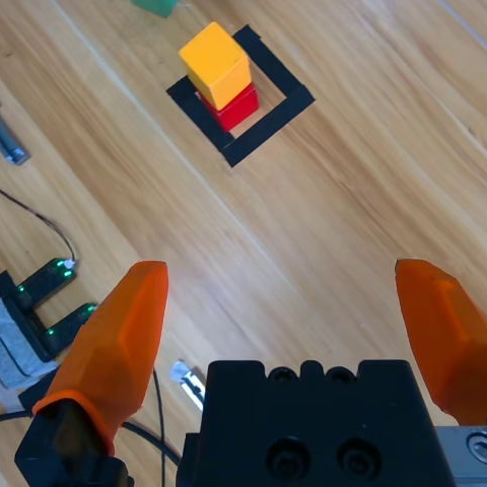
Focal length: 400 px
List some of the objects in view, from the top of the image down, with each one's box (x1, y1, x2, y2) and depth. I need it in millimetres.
1. yellow block: [180, 22, 251, 110]; 299 mm
2. red block: [199, 82, 259, 132]; 352 mm

